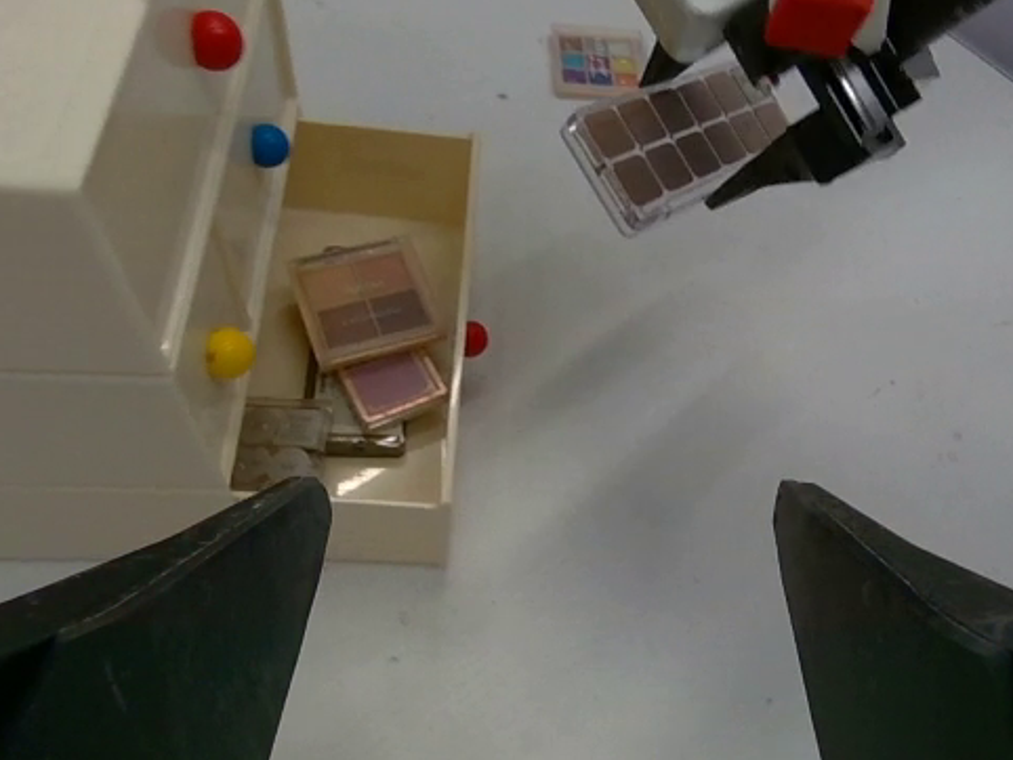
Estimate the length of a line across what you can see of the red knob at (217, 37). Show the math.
Real size ~ 1.8 cm
Endpoints: (217, 11), (217, 70)
Size in pixels = 70 - 11 = 59 px
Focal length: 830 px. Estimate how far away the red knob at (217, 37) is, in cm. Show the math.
Depth = focal length * real size / size in pixels = 830 * 1.8 / 59 = 25.3 cm
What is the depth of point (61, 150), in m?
0.193
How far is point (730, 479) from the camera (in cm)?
44.6
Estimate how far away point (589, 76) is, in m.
0.600
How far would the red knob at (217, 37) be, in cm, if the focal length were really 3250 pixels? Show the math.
Depth = focal length * real size / size in pixels = 3250 * 1.8 / 59 = 99.2 cm
